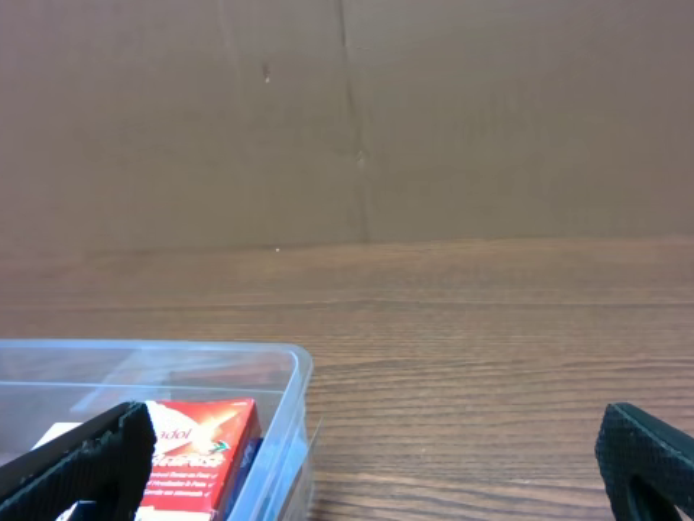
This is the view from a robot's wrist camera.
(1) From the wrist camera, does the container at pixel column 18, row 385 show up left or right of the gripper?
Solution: left
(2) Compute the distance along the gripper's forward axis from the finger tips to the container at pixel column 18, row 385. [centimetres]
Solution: 18.6
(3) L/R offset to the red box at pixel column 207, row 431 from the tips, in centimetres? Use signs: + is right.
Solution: -9.2
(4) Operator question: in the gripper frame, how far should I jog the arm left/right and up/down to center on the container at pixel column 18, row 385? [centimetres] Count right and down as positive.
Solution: [-24.7, 14.5]
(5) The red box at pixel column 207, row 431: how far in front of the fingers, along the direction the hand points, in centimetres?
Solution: 12.8
